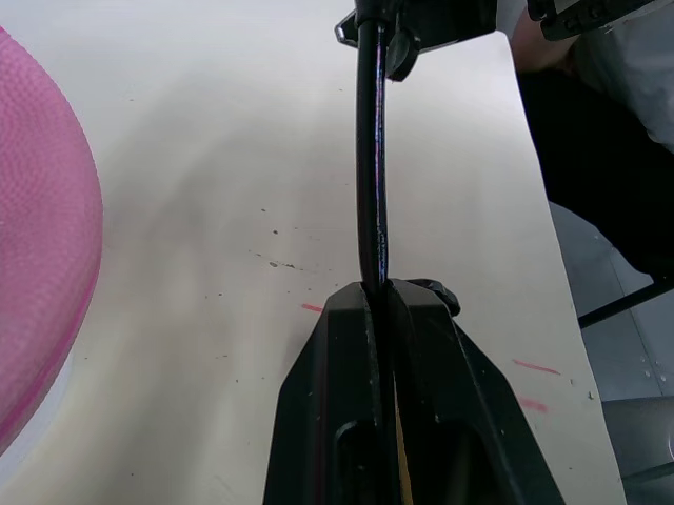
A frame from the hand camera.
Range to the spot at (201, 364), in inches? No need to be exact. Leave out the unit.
6
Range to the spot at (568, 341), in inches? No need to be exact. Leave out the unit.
7
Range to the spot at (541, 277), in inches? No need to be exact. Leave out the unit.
8
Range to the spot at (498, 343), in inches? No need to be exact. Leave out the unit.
7
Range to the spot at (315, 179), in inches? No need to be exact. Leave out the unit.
10
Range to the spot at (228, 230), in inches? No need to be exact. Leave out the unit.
8
